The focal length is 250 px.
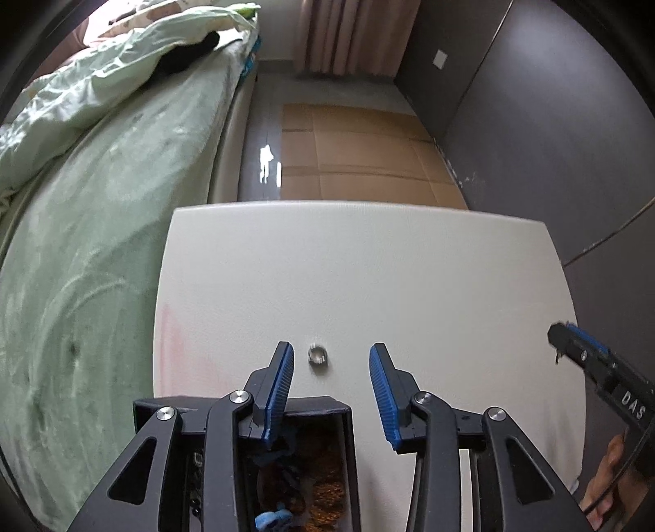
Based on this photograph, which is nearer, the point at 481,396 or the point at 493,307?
the point at 481,396

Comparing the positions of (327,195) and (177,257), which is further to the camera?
(327,195)

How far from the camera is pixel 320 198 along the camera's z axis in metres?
0.754

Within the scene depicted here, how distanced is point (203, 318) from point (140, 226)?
0.382 feet

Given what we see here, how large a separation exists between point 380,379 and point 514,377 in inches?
6.76

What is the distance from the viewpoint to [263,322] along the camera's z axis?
0.162 metres

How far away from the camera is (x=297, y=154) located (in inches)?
31.95

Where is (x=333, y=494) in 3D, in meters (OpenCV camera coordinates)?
(0.002, 0.109, 0.098)

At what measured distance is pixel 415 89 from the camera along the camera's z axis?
96.9cm

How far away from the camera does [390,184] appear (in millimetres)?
809

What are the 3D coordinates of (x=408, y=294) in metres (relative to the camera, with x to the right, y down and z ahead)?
(0.059, 0.007, 0.184)

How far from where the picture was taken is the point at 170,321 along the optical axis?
0.496 feet

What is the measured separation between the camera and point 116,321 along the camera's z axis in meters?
0.146

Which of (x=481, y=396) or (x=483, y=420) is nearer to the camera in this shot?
(x=483, y=420)

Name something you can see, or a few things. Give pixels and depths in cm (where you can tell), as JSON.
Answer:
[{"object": "dark wall", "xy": [552, 143]}, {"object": "small silver ring", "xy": [317, 354]}, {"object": "green sheet", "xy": [82, 245]}, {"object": "white table", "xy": [368, 266], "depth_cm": 18.7}, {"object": "black jewelry box", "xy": [327, 406], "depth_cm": 10.0}]

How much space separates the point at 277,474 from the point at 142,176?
29.4cm

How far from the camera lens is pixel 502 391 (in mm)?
165

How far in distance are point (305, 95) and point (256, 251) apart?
47.53 inches
